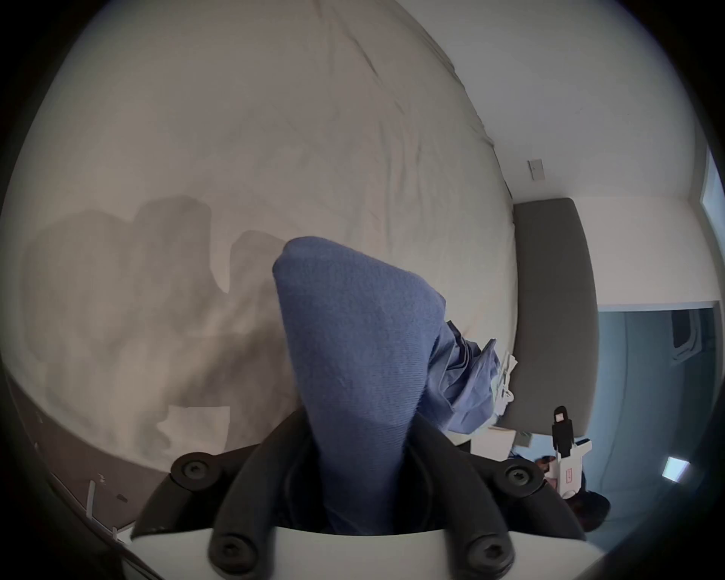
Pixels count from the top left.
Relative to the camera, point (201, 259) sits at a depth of 4.0 inches.
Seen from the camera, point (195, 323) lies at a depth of 3.8 inches.
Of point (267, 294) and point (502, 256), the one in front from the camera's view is point (267, 294).
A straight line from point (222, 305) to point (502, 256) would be 34.4 inches long.
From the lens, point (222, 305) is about 4.3 inches away.
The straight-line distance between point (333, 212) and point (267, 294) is 3.3 inches.
